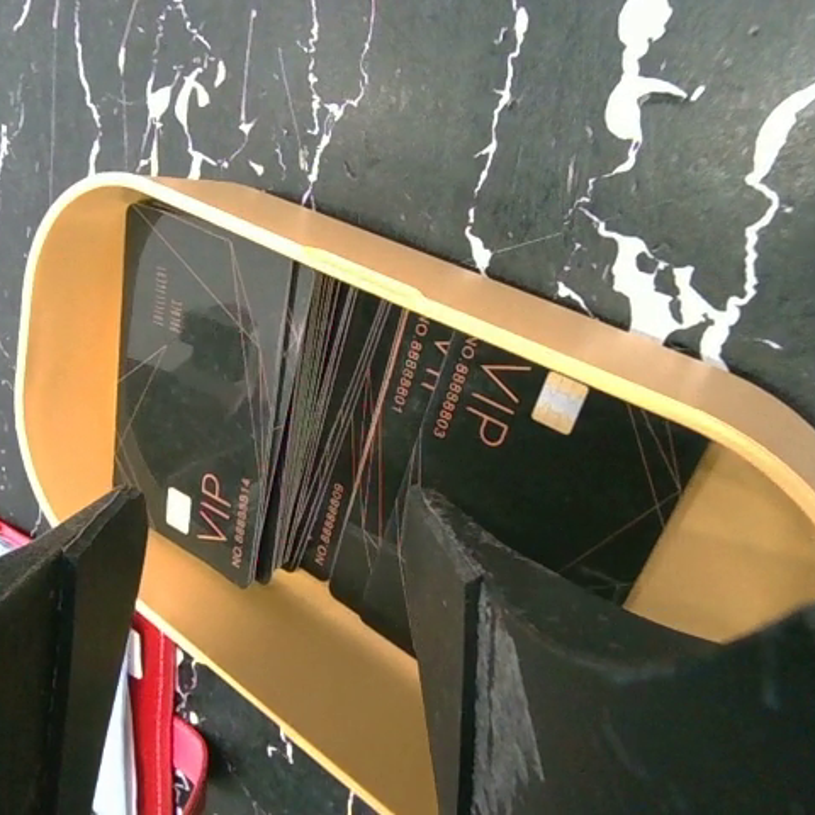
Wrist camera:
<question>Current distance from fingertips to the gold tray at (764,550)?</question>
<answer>roughly 3.6 inches</answer>
